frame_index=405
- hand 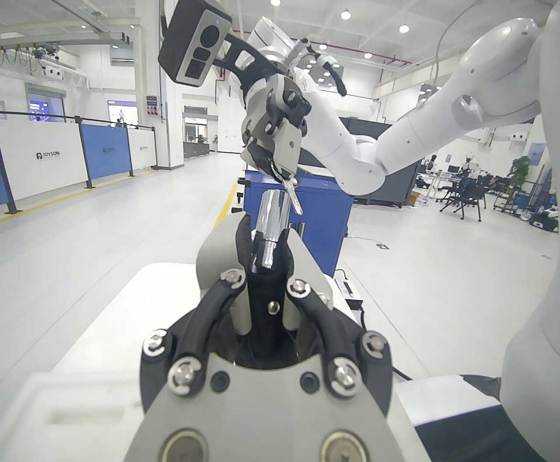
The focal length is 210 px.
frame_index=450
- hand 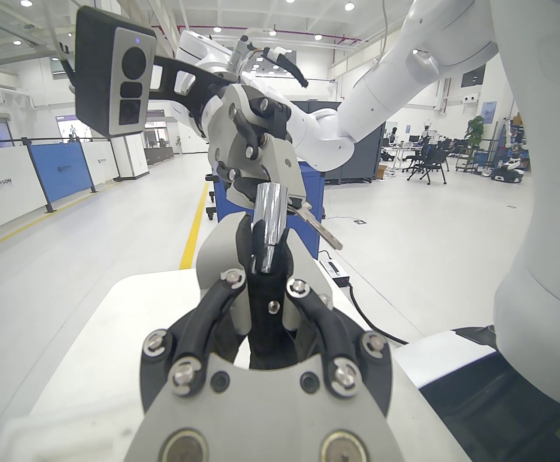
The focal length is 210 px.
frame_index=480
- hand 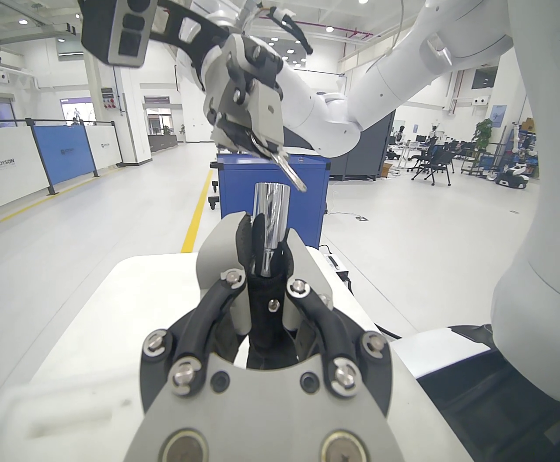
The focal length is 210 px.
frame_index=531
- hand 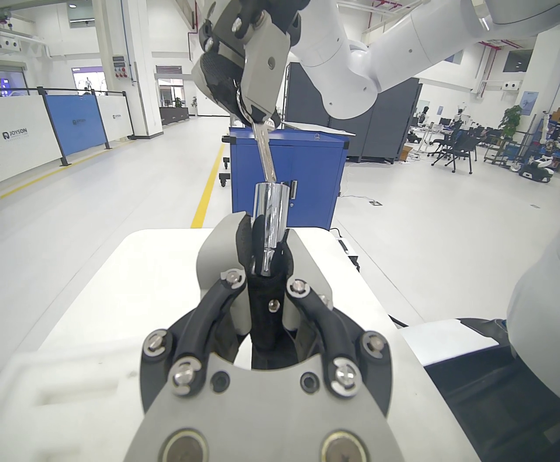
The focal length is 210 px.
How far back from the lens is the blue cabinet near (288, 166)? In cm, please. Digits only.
112
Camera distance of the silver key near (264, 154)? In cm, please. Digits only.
13
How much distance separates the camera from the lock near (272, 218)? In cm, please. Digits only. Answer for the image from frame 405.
12
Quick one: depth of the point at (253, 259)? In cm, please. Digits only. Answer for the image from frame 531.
11
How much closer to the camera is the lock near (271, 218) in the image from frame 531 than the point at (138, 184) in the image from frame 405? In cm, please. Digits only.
405
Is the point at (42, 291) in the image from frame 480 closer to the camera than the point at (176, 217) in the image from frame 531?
yes
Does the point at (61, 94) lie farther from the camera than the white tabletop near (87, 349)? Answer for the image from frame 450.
yes
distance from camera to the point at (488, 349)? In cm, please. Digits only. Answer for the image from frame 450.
58
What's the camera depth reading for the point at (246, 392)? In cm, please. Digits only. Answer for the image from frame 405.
6
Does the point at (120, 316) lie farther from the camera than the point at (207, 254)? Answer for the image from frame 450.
yes
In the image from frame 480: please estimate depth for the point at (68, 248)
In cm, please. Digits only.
178
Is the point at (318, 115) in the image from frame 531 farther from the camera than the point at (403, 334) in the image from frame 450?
yes
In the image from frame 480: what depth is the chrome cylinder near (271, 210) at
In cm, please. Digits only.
11
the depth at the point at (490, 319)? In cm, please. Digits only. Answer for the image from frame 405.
147
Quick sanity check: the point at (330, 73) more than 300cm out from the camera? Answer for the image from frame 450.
yes
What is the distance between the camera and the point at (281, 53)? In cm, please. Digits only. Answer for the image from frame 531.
12
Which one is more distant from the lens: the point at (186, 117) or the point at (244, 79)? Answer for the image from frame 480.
point at (186, 117)
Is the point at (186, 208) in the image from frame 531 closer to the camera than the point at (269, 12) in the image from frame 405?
yes
